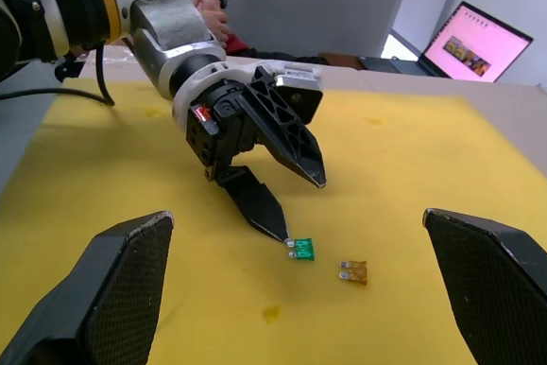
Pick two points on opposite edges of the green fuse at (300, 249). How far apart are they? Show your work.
Actual span ≈ 1.7 cm
Edges: (289, 249), (314, 249)
Span in the image = 314 − 289 = 25 px
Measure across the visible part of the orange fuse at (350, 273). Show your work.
Actual span ≈ 1.9 cm
Edges: (339, 273), (367, 273)
Span in the image = 367 − 339 = 28 px
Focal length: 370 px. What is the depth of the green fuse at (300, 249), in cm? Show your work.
Distance from the camera = focal length × actual span / span in the image = 370 × 1.7 / 25 = 25.2 cm
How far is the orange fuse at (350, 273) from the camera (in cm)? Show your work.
Distance from the camera = focal length × actual span / span in the image = 370 × 1.9 / 28 = 25.1 cm
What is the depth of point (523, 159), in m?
0.417
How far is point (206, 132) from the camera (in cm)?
23.8
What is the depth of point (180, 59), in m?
0.264
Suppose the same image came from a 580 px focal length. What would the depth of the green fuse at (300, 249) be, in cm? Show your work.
Distance from the camera = focal length × actual span / span in the image = 580 × 1.7 / 25 = 39.4 cm
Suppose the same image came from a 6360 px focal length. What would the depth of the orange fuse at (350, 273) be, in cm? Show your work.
Distance from the camera = focal length × actual span / span in the image = 6360 × 1.9 / 28 = 431.6 cm
